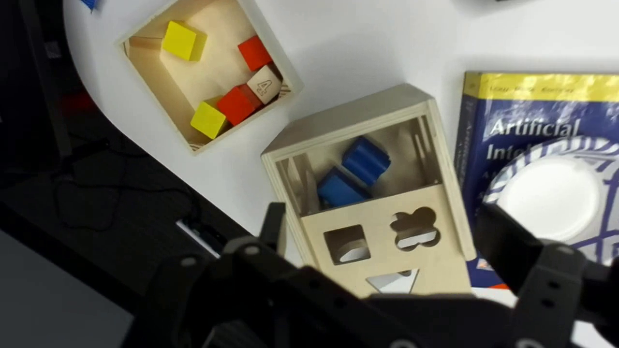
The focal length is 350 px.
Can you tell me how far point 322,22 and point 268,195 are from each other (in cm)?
21.4

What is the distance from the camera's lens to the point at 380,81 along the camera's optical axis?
39.3 cm

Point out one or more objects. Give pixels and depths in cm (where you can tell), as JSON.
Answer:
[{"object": "white table", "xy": [377, 43], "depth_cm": 38.0}, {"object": "patterned bowl", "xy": [578, 145], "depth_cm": 34.5}, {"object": "lid", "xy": [381, 246], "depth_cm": 31.2}, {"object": "low tray", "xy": [217, 62], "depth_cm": 40.2}, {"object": "book", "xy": [526, 113], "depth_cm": 34.7}, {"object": "wooden toy box", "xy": [348, 118]}]

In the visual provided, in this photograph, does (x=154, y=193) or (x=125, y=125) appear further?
(x=154, y=193)

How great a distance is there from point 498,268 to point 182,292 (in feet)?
0.385

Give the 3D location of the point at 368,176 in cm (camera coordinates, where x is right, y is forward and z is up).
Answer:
(6.0, 37.7, -0.1)

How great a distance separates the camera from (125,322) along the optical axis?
1.497 metres

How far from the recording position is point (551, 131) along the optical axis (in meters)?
0.351

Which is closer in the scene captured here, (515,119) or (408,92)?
(408,92)

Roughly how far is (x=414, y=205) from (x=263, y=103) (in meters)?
0.195

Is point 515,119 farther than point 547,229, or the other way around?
point 547,229

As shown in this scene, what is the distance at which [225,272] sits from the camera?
0.367 feet

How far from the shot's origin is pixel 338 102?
40.5 cm

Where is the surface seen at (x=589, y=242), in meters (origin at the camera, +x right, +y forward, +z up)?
(0.303, 0.387, -0.073)

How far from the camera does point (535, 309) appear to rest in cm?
8.1

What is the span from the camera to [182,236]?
1468 mm

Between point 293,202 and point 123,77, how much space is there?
27.5cm

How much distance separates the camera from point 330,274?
0.329 meters
